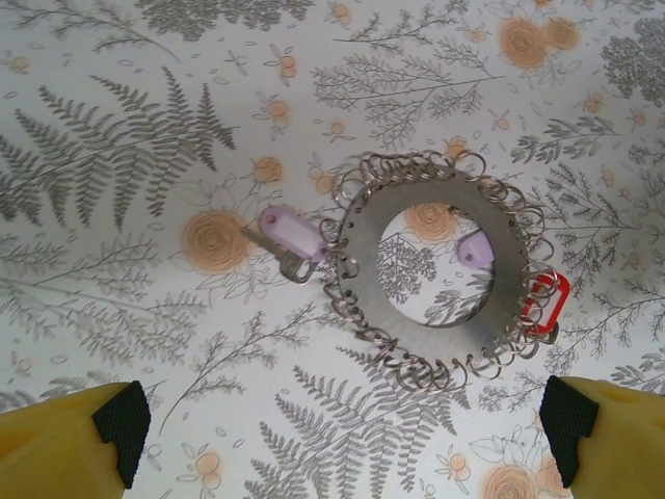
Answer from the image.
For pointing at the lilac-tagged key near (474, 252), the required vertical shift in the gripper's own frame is down.
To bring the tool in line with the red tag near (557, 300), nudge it right.
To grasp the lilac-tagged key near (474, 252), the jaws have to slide right.
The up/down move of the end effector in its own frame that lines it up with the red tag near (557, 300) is 8 cm down.
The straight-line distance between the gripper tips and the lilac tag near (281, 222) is 18 cm.
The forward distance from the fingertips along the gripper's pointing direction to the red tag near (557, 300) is 17 cm.
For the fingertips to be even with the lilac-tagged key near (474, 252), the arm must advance 19 cm.
